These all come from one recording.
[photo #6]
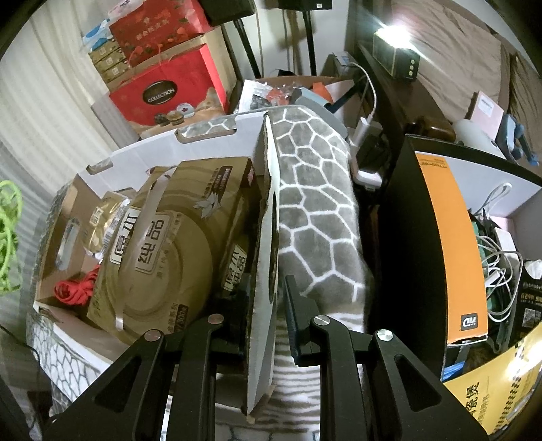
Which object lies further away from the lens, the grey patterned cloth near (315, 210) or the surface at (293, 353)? The grey patterned cloth near (315, 210) is further.
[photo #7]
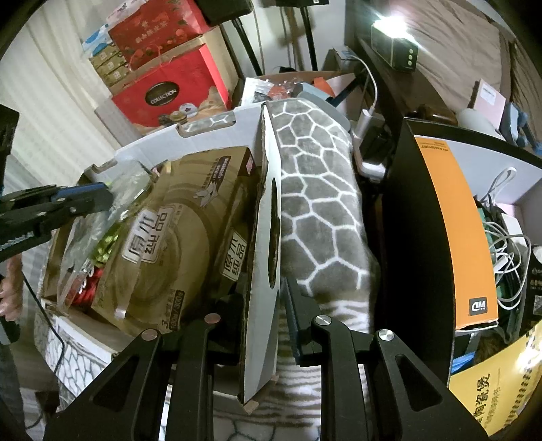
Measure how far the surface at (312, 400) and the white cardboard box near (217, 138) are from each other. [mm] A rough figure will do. It comes to 206 millimetres.
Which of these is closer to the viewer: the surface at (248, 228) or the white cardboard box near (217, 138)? That would be the surface at (248, 228).
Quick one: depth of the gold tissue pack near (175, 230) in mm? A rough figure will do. 104 millimetres from the camera.
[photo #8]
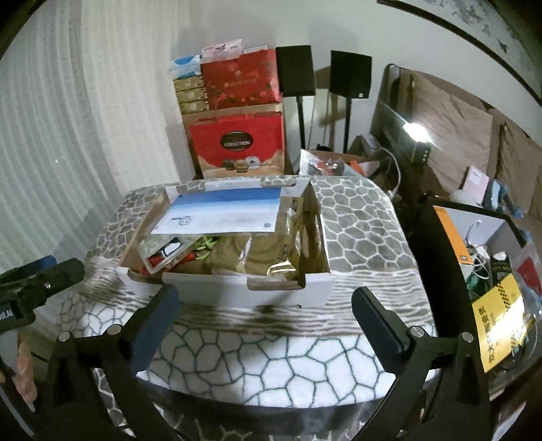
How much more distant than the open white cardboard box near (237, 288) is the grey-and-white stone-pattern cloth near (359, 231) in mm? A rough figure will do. Roughly 113 millimetres farther from the camera.
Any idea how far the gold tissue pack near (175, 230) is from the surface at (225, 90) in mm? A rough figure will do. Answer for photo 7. It comes to 622 millimetres.
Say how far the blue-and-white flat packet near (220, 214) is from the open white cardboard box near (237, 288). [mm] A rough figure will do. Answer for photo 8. About 109 millimetres, straight-line.
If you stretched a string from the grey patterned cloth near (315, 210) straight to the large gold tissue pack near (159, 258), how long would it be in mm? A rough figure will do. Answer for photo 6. Straight line: 120 millimetres.
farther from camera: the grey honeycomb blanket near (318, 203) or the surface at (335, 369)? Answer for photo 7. The grey honeycomb blanket near (318, 203) sits farther back.
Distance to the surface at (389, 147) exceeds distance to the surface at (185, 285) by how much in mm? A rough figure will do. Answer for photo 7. The surface at (389, 147) sits 221 millimetres further back.
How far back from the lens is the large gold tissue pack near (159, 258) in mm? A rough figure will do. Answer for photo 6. Around 99 millimetres.
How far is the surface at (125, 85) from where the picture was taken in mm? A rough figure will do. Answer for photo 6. Its depth is about 395 millimetres.
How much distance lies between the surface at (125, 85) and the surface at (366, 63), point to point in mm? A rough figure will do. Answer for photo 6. Around 705 millimetres.
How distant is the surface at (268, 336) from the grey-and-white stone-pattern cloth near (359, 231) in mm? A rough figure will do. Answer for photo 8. About 212 millimetres apart.
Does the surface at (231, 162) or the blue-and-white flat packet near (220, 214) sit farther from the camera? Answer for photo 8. I think the surface at (231, 162).
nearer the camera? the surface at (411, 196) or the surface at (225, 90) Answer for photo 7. That's the surface at (411, 196).
